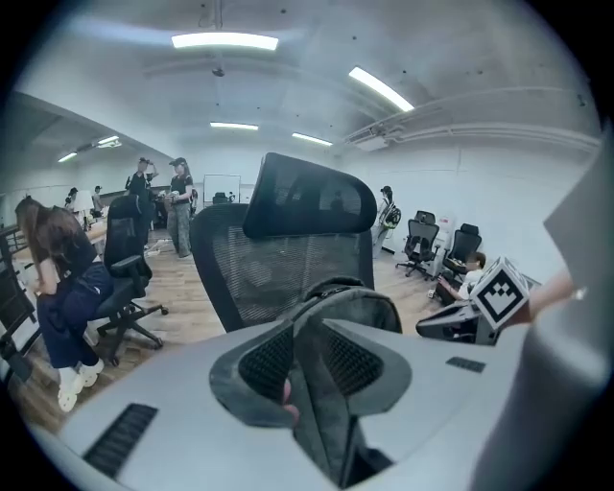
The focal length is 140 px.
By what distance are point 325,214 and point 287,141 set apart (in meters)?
5.919

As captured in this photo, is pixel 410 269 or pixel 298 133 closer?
pixel 410 269

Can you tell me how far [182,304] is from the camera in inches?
45.37

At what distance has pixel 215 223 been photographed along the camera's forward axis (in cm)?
25.0

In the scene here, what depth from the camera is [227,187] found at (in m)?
4.589

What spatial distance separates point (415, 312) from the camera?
1.443 meters

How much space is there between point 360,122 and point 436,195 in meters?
2.929

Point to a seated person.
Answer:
[57, 278]

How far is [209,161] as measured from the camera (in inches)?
160.85

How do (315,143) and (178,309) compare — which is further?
(315,143)

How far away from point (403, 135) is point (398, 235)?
2533 mm

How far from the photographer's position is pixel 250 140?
14.165 ft

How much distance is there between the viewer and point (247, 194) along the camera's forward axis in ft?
16.131

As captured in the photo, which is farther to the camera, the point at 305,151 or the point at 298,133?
the point at 305,151

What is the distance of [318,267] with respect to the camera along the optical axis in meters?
0.358

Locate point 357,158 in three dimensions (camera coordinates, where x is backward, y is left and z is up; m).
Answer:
(-4.565, -1.853, 3.201)

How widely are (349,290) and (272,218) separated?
195 millimetres

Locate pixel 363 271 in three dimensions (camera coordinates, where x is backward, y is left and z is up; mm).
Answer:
(-481, -200, -85)
